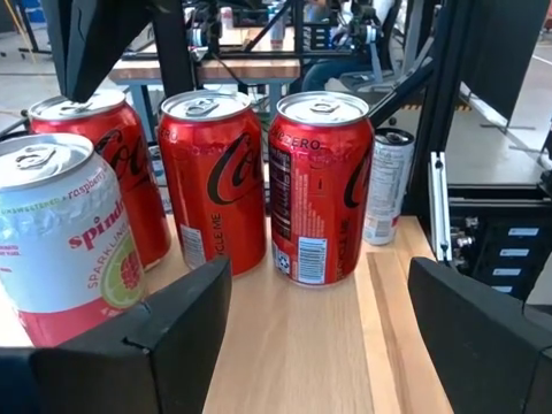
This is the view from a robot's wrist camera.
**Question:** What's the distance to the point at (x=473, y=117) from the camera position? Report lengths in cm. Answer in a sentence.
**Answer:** The point at (x=473, y=117) appears at a camera distance of 335 cm.

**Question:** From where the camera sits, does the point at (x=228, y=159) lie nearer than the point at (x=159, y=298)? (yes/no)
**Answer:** no

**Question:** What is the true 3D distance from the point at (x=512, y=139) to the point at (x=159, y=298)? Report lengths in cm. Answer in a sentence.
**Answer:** The point at (x=512, y=139) and the point at (x=159, y=298) sit about 348 cm from each other.

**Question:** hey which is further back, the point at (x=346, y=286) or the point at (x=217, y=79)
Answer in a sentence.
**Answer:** Given the point at (x=346, y=286) and the point at (x=217, y=79), the farther one from the lens is the point at (x=217, y=79).

